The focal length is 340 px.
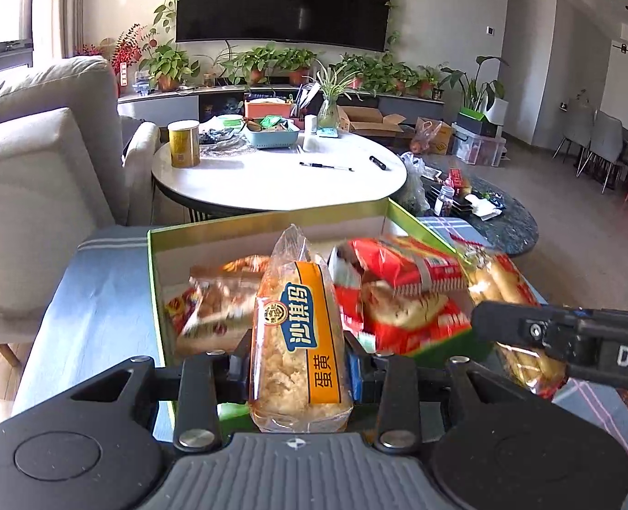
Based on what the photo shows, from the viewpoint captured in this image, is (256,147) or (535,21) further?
(535,21)

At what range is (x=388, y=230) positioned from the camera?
413 millimetres

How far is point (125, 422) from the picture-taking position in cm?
6.0

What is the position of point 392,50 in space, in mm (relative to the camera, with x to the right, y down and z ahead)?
(663, -1681, 2423)

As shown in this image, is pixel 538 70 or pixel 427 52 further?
pixel 538 70

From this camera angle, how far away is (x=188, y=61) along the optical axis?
197.8 centimetres

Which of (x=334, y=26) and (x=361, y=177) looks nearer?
(x=361, y=177)

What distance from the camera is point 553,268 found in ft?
4.961

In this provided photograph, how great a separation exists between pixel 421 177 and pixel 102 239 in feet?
3.163

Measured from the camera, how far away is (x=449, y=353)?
0.234 m

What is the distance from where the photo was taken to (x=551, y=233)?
183.6cm

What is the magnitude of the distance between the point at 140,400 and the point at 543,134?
4876 mm

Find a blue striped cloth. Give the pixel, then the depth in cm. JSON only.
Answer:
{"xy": [99, 291], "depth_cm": 31.5}

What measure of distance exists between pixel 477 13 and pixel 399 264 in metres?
3.496

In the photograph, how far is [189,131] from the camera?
81.3 centimetres

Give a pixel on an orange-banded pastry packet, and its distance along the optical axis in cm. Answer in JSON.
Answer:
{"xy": [299, 337], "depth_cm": 11.3}

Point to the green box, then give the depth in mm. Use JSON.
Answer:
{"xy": [406, 217], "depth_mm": 379}

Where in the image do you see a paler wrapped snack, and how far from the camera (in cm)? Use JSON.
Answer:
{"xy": [214, 309], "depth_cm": 23.8}

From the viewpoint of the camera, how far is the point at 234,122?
1093 millimetres

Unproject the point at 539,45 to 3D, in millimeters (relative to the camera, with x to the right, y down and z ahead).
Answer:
(2770, -2524, 2904)

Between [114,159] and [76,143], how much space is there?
0.159 metres
